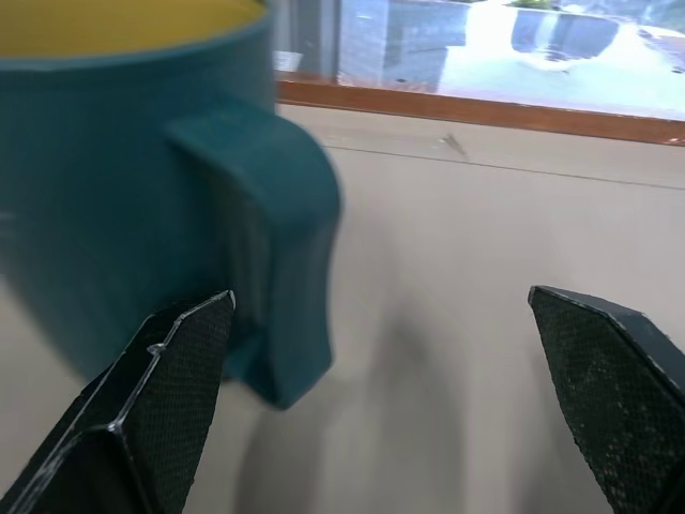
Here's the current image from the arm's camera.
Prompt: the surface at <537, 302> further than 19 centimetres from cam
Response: No

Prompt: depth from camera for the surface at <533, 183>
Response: 20.9 centimetres

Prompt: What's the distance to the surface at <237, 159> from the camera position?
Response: 6.4 centimetres

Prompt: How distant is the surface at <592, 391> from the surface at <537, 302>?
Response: 2.5 centimetres

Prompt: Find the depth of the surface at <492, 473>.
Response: 10.0 centimetres

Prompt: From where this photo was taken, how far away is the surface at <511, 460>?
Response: 10.2 centimetres

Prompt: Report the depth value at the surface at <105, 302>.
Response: 8.6 centimetres

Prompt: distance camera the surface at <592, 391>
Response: 7.5 centimetres

